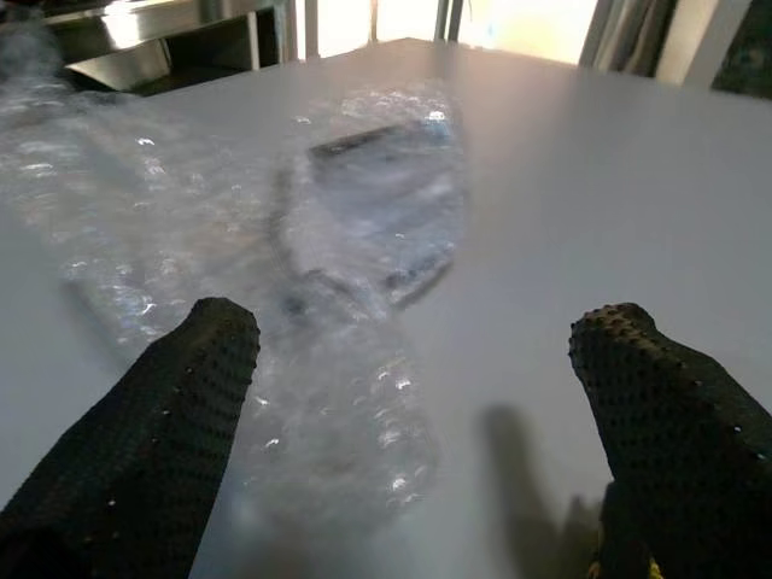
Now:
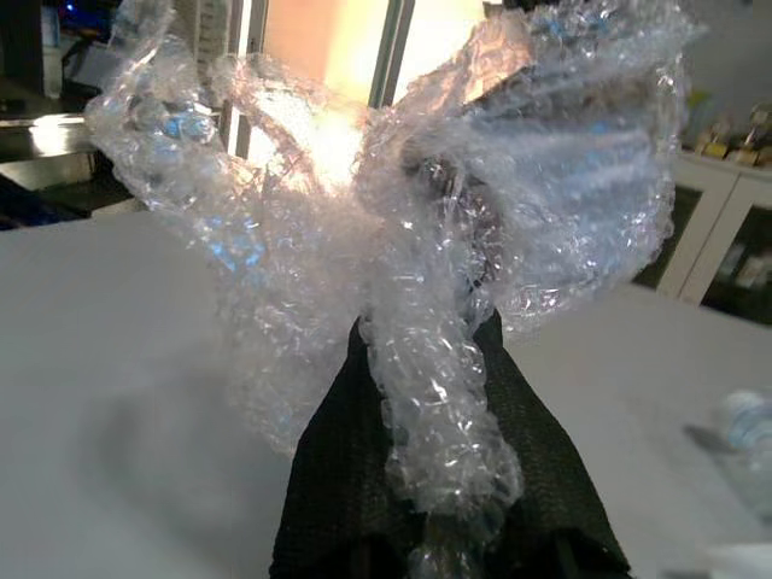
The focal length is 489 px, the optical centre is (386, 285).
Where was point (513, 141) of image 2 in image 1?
out of view
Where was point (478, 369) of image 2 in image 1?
on the gripper
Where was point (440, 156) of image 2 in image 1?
out of view
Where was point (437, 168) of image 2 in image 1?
out of view
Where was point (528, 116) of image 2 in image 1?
out of view
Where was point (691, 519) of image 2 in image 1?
out of view
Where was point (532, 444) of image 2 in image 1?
on the gripper
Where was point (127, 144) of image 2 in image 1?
out of view
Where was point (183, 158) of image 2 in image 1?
out of view
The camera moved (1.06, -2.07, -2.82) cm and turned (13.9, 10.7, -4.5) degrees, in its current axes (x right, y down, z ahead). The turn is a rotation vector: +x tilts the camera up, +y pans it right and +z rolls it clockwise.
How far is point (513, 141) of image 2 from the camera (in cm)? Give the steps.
Match in image 1: out of view, so can't triangulate
Depth by eye ≈ 9.8 cm
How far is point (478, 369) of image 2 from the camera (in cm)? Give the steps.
Match in image 1: it moves with the camera, so can't triangulate
Depth by eye ≈ 6.7 cm
